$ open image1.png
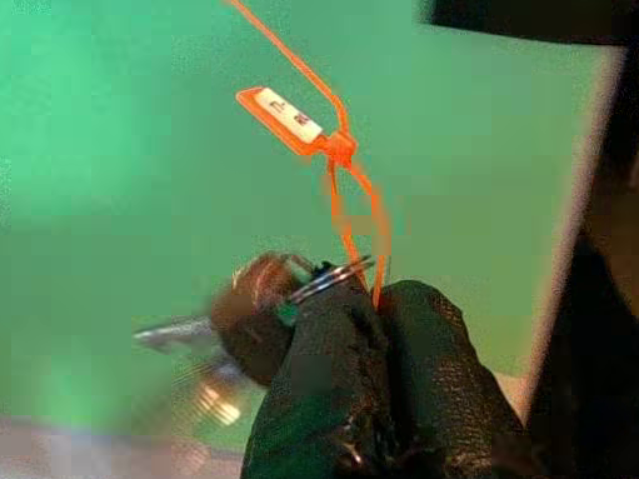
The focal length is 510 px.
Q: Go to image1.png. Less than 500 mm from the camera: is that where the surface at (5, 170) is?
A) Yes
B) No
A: A)
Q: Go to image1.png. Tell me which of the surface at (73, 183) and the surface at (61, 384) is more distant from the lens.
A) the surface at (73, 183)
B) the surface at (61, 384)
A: B)
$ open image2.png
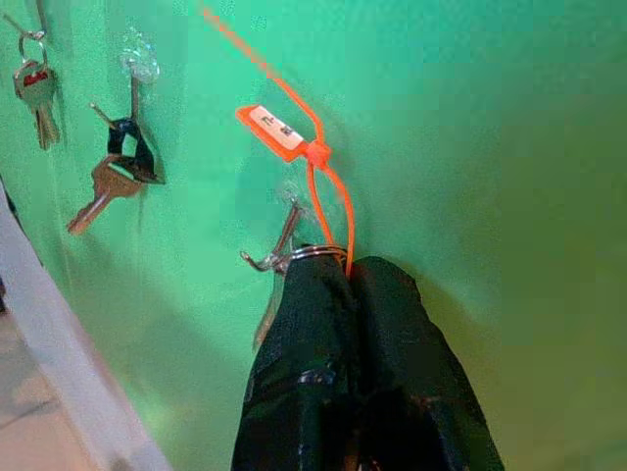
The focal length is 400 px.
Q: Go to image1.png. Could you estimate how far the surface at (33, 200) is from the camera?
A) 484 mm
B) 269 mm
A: B)
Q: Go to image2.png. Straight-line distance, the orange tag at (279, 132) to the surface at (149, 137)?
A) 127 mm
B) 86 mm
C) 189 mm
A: B)
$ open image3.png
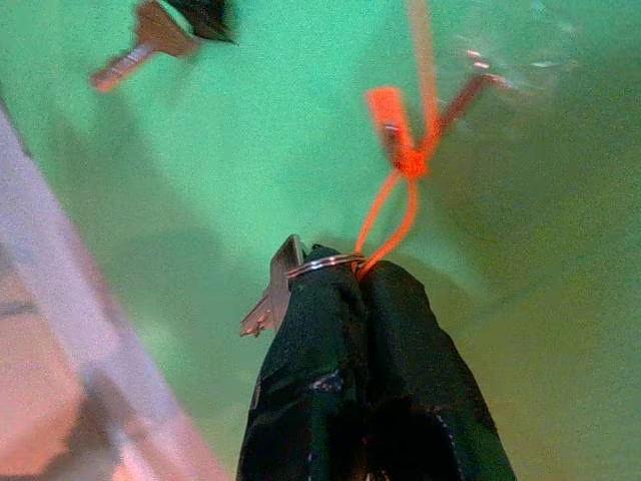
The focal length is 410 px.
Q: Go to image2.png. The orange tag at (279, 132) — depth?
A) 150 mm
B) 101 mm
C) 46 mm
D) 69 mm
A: B)
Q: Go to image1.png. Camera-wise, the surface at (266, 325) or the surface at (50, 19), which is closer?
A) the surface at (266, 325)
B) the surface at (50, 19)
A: A)
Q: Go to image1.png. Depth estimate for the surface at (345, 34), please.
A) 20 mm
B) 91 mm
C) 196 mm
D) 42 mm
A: C)
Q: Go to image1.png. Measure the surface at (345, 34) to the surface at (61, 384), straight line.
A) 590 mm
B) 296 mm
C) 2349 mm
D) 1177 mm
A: B)
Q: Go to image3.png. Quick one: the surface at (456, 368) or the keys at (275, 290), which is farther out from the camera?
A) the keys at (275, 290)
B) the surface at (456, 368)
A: A)
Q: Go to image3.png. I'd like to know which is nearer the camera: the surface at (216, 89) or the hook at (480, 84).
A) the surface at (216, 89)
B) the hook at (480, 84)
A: B)
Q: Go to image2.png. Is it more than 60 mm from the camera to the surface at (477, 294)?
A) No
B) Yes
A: B)
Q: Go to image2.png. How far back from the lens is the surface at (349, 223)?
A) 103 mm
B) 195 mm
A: A)
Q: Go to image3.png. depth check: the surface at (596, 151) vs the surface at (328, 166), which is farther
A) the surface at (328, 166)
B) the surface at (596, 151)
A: A)
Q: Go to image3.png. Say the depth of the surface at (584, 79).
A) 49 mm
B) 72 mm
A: B)
